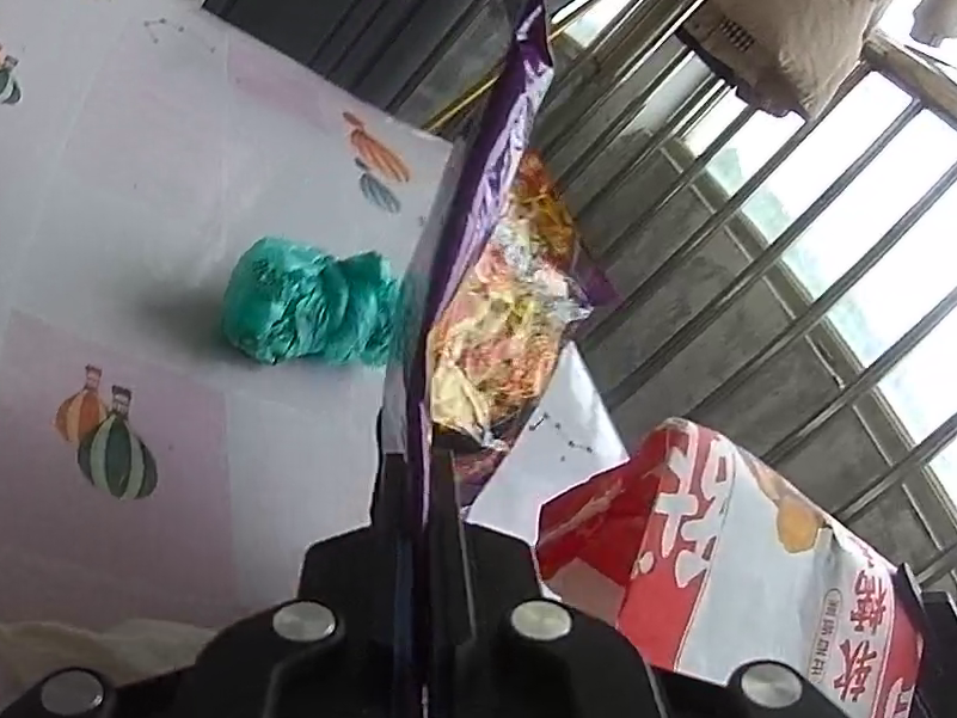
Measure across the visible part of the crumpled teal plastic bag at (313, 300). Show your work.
True span ≈ 5.0 cm
Edge pixels: (304, 361), (321, 250)
Apparent span = √((321 − 304)² + (361 − 250)²) = 112 px
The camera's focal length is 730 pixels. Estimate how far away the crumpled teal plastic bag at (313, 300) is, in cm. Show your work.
Depth = focal length × true span ÷ apparent span = 730 × 5.0 ÷ 112 = 32.6 cm
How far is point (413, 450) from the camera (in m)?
0.104
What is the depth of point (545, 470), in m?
0.398
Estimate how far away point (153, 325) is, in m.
0.282
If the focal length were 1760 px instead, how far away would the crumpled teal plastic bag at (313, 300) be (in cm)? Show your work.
Depth = focal length × true span ÷ apparent span = 1760 × 5.0 ÷ 112 = 78.6 cm
